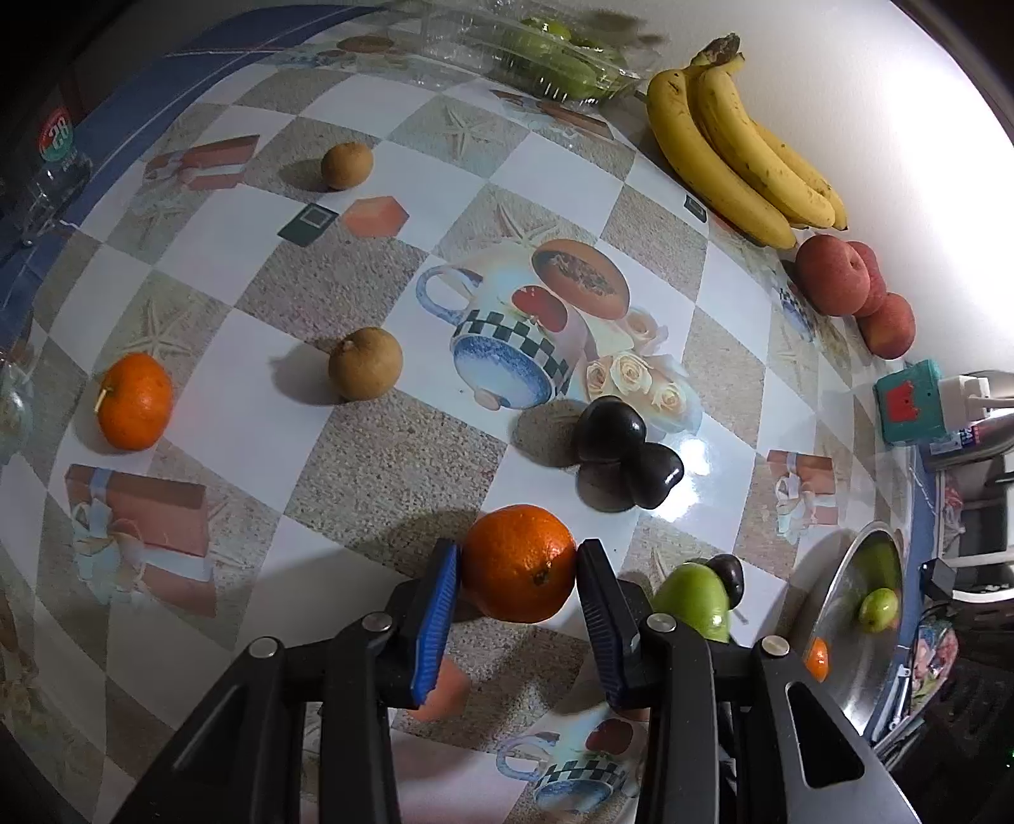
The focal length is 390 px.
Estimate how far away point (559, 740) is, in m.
0.14
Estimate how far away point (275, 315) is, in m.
0.13
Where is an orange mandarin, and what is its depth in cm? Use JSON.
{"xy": [517, 563], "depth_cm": 11.2}
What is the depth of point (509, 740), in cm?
13.0
